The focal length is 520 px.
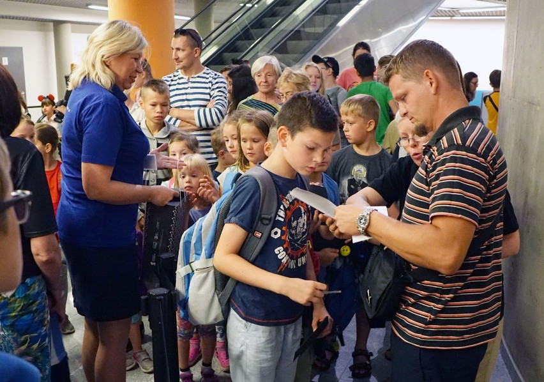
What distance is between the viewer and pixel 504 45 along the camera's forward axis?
377cm

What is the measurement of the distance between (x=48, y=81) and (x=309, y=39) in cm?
1103

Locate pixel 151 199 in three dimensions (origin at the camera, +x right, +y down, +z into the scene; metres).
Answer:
(-0.54, 0.04, 2.34)

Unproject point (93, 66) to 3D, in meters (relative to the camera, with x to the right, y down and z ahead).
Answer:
(-0.76, -0.53, 2.23)

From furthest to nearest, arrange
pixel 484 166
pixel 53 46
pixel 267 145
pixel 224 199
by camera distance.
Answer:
pixel 53 46 → pixel 267 145 → pixel 224 199 → pixel 484 166

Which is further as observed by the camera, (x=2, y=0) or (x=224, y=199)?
(x=2, y=0)

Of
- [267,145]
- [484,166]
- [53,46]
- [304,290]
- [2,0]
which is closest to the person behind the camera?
[484,166]

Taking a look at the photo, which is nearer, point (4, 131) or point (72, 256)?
point (4, 131)

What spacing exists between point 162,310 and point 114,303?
0.92 ft

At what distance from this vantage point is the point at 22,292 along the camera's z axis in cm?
192

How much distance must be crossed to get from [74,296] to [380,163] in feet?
6.32

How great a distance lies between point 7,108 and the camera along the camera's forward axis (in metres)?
1.82

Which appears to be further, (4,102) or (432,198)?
(4,102)

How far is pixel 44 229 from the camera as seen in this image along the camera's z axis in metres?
1.92

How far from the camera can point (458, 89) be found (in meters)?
1.58

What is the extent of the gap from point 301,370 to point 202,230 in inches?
31.1

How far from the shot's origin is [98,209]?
223 cm

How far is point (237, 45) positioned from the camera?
9.41 meters

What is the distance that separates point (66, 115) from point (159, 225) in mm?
655

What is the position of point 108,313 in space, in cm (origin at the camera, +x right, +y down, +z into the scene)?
(-73, 54, 233)

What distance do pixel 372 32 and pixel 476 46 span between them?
13.8m

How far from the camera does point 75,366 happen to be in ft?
10.5

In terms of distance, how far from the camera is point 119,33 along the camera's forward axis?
2.23 meters
